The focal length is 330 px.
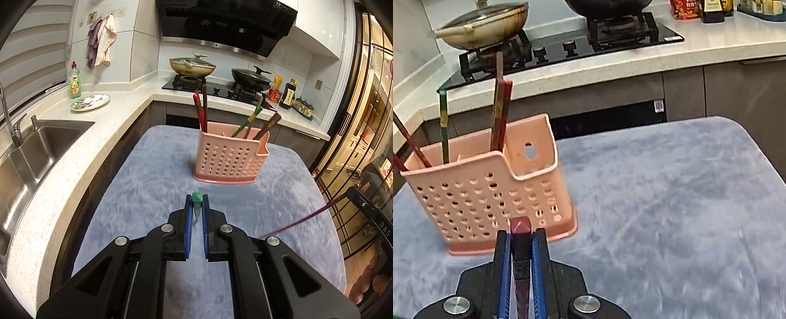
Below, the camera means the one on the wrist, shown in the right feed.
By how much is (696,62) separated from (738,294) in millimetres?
649

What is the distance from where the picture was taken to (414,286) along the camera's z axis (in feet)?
1.210

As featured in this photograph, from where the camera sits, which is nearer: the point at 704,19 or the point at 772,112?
the point at 772,112

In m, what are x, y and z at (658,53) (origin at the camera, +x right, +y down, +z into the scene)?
(0.187, -0.272, 0.814)

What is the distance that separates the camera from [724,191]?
42.2cm

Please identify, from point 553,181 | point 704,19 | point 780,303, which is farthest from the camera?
point 704,19

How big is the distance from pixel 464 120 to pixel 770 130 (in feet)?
3.049

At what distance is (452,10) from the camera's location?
121.6 centimetres

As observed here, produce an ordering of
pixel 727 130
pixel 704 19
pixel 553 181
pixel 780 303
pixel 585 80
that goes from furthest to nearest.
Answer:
1. pixel 704 19
2. pixel 585 80
3. pixel 727 130
4. pixel 553 181
5. pixel 780 303

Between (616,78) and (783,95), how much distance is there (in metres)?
0.533

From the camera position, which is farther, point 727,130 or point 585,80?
point 585,80

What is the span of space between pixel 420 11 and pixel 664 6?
3.384ft

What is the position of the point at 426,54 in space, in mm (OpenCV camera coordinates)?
(-649, -438, 1174)

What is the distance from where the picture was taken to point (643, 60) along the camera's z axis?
31.34 inches

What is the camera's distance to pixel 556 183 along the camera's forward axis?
376mm

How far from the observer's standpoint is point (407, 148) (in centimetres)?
75.4

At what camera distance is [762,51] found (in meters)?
0.783

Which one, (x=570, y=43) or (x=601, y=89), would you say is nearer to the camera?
(x=601, y=89)

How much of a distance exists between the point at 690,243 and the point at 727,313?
0.335 ft

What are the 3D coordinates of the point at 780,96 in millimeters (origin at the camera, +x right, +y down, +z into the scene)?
(594, -186, 867)

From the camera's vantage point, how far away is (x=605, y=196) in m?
0.467

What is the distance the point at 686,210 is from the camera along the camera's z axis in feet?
1.342

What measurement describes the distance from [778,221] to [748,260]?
0.076 metres
